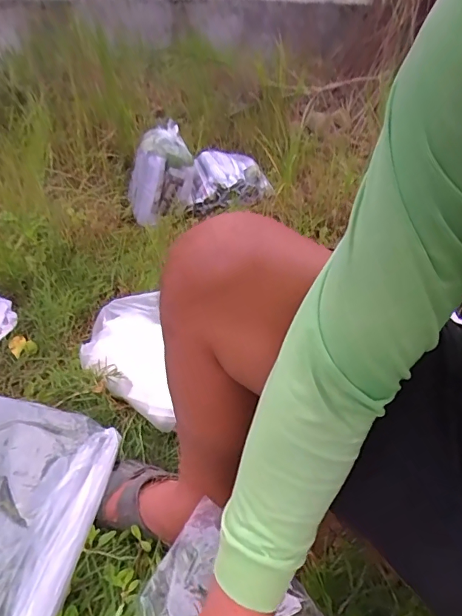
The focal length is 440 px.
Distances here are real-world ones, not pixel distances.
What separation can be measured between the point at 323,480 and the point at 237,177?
127.4cm

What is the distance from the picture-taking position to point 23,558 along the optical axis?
1.762 ft

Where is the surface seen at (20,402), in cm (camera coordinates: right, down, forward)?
(-32.4, 14.5, 67.3)

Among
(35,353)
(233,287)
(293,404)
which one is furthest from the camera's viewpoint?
(35,353)

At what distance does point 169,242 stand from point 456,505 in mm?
954

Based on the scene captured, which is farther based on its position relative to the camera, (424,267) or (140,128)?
(140,128)

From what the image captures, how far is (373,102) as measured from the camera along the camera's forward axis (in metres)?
2.176

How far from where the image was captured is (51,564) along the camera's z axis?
0.516 metres

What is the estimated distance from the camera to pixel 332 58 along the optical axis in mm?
2436

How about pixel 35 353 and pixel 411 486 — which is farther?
pixel 35 353

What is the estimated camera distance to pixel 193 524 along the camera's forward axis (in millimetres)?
524

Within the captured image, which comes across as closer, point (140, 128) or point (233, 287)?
point (233, 287)

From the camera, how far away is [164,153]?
1240 millimetres

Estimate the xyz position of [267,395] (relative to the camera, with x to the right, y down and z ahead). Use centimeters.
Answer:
(2.8, 6.7, 33.9)

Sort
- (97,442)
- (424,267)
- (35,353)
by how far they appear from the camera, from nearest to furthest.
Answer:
(424,267) < (97,442) < (35,353)

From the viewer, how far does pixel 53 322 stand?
90.5 centimetres

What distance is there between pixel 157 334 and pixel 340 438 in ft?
2.046

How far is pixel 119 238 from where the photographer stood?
3.966 feet

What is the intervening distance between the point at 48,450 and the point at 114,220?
767 mm

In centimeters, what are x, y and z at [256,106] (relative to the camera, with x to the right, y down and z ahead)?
(11.6, -90.7, 196.6)

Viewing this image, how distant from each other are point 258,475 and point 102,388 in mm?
473

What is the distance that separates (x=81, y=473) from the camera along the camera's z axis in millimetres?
642

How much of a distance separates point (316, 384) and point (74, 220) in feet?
3.356
